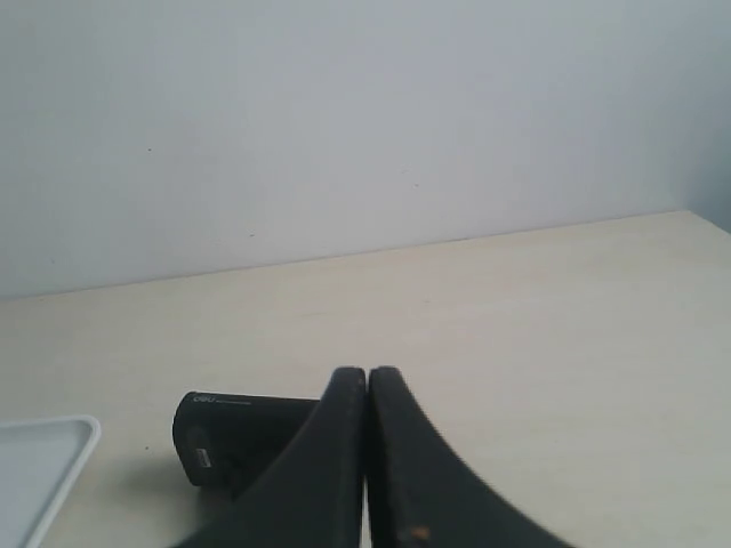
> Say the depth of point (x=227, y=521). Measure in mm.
Roughly 65 mm
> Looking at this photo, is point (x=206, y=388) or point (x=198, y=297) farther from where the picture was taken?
Point (x=198, y=297)
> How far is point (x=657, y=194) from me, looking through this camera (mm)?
Roughly 715 mm
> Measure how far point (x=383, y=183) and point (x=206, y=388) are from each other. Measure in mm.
Roughly 321 mm
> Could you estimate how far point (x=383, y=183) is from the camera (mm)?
Roughly 685 mm
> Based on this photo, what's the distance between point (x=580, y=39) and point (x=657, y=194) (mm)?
Roughly 227 mm
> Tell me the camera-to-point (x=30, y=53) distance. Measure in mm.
Roughly 598 mm
